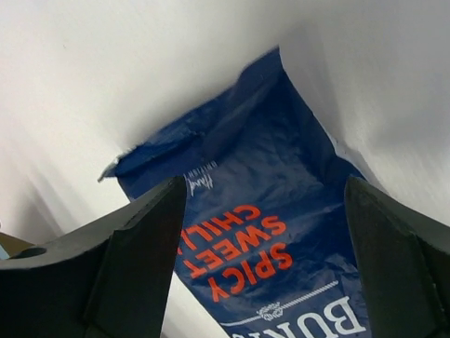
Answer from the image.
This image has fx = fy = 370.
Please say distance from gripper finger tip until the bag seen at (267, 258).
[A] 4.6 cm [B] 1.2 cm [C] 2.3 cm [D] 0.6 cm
[A]

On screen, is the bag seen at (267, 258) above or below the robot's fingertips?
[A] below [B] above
[A]

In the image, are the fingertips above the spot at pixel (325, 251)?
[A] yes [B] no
[A]

